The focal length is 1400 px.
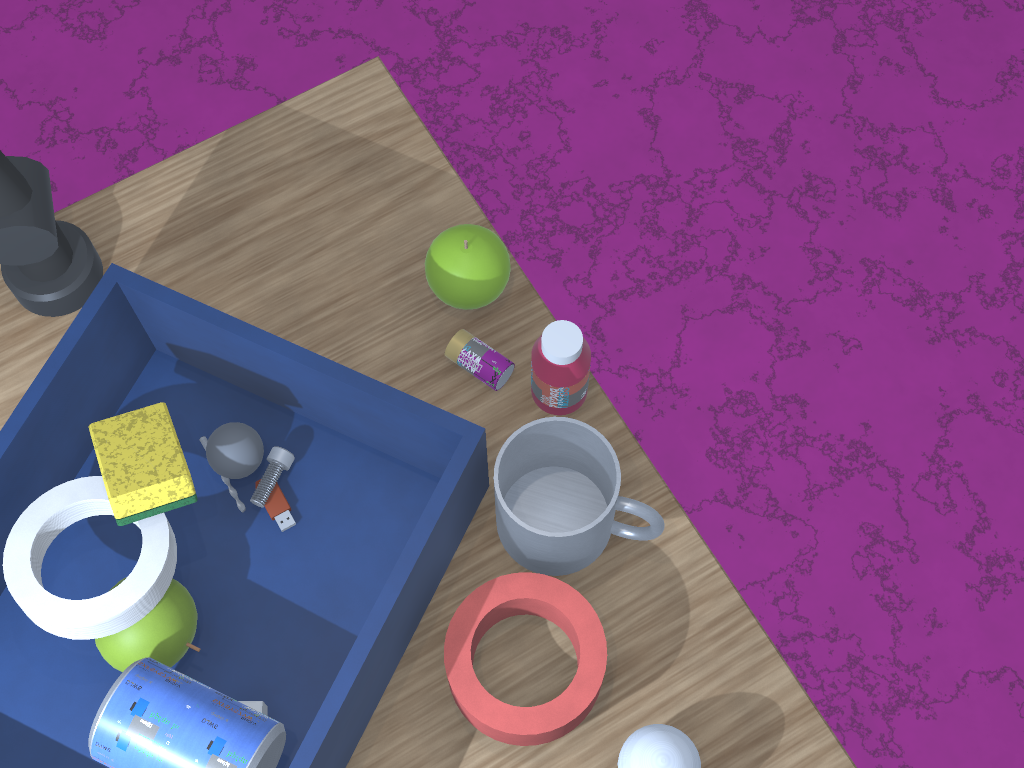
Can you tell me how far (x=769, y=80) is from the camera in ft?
6.661

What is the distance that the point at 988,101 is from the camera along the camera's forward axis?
6.605ft

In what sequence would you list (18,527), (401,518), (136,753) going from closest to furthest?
(136,753) < (18,527) < (401,518)

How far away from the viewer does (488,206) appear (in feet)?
6.401

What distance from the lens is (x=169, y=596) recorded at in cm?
96.8

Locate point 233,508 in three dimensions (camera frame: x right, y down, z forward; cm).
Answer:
(-21.1, 9.4, 105.8)

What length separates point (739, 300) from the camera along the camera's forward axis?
1.890 metres

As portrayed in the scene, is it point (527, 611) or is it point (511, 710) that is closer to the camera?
point (511, 710)

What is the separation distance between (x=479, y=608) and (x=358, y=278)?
12.10 inches

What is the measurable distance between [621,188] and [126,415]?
1101 millimetres

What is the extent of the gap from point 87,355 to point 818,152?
1.262 metres

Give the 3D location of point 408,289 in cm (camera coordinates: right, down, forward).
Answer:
(-8.4, -7.7, 113.4)

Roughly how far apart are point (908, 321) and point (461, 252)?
98.3 centimetres

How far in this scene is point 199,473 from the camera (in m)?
1.070

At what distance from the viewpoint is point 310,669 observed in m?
1.010

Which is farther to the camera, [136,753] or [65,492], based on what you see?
[65,492]

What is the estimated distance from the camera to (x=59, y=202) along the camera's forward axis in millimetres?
1959
